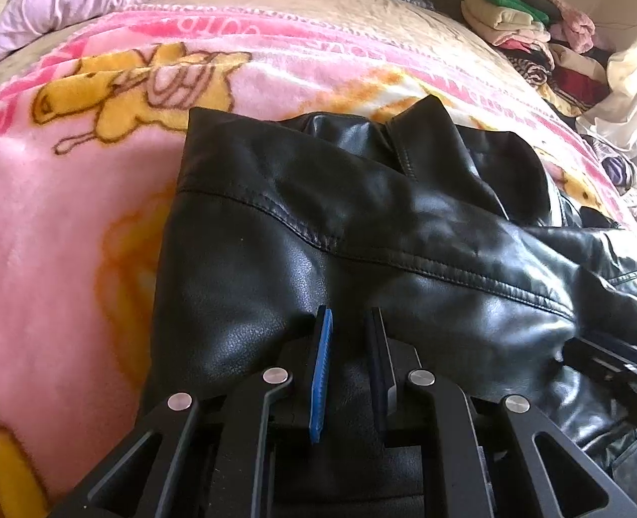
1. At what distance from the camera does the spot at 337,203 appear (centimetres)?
Its depth is about 12.4 cm.
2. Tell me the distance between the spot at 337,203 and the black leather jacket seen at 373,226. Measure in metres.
The distance is about 0.017 m.
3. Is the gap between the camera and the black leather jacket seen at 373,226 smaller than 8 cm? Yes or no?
No.
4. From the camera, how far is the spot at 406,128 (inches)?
It's roughly 8.1 in from the lens.
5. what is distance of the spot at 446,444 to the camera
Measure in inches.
Somewhere near 2.0 in.
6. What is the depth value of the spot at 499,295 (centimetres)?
12.3 cm from the camera.
